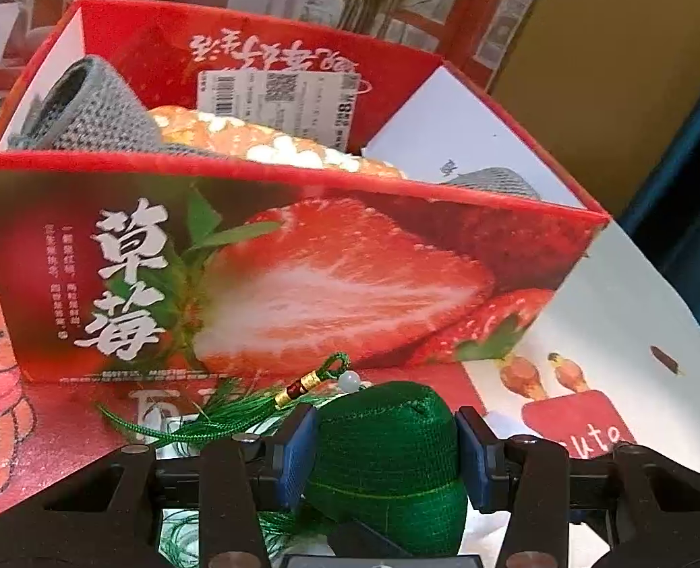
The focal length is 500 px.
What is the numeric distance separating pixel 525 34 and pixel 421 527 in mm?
691

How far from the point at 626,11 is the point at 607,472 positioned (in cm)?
70.7

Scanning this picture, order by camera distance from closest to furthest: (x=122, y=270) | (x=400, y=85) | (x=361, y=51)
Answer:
(x=122, y=270), (x=361, y=51), (x=400, y=85)

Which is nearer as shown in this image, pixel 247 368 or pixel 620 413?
pixel 247 368

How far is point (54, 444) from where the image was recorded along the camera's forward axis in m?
0.20

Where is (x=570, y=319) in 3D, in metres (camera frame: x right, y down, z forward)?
(0.186, 0.029, 0.397)

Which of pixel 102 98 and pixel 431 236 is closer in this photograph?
pixel 102 98

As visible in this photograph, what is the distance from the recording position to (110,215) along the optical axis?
0.16 metres

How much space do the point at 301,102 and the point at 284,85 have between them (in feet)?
0.07

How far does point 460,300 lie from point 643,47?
580mm

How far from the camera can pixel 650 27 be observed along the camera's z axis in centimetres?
54.6

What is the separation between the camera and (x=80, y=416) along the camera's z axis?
21.0cm

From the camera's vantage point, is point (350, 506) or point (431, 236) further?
point (431, 236)

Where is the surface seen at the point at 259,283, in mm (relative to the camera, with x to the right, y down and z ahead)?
(-38, 0, 210)

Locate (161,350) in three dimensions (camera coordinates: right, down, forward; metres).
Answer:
(-0.087, 0.030, 0.221)

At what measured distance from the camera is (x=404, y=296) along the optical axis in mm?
246

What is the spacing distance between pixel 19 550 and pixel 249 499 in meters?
0.04

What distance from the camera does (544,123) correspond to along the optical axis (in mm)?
690

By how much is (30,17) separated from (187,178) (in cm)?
50.2

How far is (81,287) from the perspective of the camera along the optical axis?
18.0 cm

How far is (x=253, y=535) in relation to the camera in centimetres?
6.7

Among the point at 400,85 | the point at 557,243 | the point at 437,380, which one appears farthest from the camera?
the point at 400,85

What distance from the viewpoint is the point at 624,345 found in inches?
15.54
